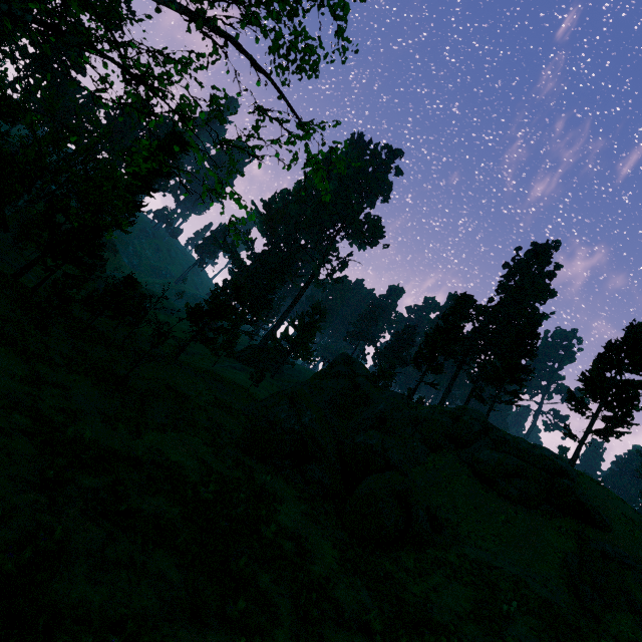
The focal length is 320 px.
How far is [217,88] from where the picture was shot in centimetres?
1069

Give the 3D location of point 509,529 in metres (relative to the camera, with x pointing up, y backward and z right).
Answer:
(-13.05, -20.12, 11.79)

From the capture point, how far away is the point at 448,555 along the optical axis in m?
16.2

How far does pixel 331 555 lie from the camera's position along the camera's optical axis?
1295 cm

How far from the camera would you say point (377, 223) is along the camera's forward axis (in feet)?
212

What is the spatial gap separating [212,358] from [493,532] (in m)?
47.3

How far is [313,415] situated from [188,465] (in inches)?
372

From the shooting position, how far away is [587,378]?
97.2ft

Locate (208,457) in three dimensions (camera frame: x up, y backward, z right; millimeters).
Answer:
(-6402, -15008, -5276)

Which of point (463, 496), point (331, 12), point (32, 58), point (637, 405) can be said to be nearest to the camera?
point (331, 12)

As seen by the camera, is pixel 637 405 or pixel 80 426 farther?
pixel 637 405

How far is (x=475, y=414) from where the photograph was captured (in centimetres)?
2848

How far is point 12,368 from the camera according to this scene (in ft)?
42.7

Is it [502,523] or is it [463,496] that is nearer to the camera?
[502,523]

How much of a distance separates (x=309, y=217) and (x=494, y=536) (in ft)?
204

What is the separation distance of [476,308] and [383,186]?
34.1m

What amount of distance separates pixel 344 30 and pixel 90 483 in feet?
48.9

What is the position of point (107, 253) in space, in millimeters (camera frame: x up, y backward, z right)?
(16611, -78750, -52295)

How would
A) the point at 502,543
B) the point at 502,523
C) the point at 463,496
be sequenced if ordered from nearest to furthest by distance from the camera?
the point at 502,543 → the point at 502,523 → the point at 463,496

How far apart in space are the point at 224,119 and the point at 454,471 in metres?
27.1

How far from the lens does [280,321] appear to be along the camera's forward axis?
67812mm

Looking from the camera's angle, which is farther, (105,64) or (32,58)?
(32,58)

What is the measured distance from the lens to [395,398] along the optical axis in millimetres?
35625
